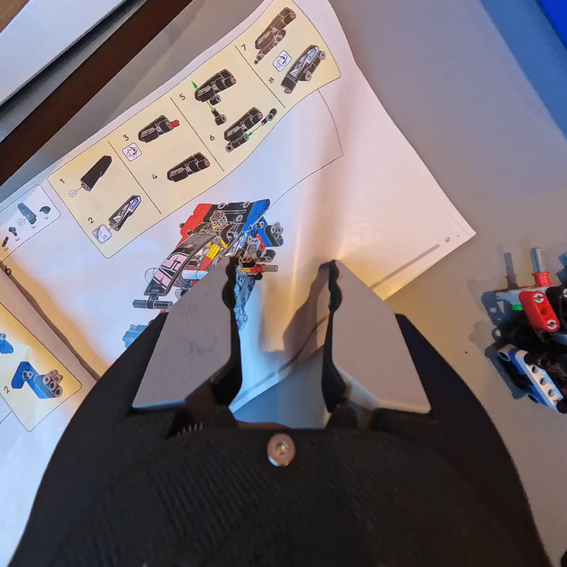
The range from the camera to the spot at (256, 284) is 15.3 cm.
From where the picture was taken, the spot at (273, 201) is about 15.3 cm away.
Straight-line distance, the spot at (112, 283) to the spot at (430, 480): 17.6 cm.
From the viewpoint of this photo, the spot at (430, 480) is 4.6 cm away.
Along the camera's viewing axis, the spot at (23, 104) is 15.4 cm out.
